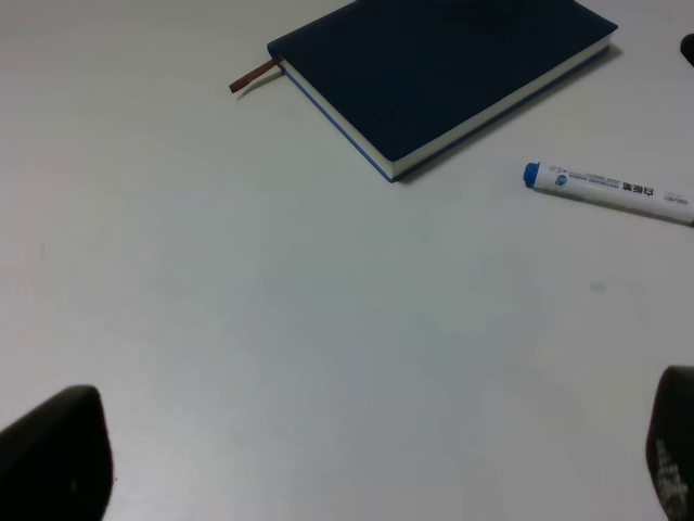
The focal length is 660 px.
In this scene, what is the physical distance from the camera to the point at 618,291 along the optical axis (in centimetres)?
39.6

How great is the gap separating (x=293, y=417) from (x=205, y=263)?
0.389 feet

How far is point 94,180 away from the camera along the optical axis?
0.456 m

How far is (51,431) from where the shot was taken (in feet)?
0.353

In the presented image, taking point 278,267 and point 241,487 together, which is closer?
point 241,487

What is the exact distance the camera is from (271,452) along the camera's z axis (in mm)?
349

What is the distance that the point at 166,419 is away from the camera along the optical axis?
0.361 meters

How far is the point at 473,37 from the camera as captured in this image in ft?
1.621

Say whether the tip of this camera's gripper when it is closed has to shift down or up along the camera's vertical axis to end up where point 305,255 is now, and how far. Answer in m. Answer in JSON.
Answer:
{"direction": "up", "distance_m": 0.036}

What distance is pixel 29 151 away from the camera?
1.551 feet

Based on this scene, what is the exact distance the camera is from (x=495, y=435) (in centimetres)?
35.1

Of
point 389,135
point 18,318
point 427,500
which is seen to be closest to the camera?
point 427,500

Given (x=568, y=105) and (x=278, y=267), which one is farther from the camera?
(x=568, y=105)

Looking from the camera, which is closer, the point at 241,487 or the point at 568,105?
the point at 241,487

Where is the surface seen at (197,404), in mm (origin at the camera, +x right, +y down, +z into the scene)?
(-86, 77, 365)

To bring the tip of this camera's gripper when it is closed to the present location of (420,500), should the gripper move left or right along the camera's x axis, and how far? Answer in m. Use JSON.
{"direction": "right", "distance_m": 0.031}

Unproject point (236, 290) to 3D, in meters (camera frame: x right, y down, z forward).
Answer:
(-0.071, 0.016, 0.405)

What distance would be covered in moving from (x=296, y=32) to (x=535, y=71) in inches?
7.12

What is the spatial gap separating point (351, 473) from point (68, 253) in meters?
0.229

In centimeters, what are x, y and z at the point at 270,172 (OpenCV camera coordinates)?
(-5.7, -6.4, 45.6)

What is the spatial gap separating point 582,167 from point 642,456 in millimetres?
195

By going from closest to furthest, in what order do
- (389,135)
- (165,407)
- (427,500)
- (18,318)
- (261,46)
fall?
1. (427,500)
2. (165,407)
3. (18,318)
4. (389,135)
5. (261,46)

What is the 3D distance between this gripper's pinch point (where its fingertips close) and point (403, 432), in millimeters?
238

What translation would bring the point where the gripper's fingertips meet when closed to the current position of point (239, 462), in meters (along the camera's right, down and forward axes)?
(-0.063, 0.074, 0.223)

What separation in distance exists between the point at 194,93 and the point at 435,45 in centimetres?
18.4

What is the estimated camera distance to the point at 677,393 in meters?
0.109

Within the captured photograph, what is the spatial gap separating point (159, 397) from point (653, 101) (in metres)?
0.393
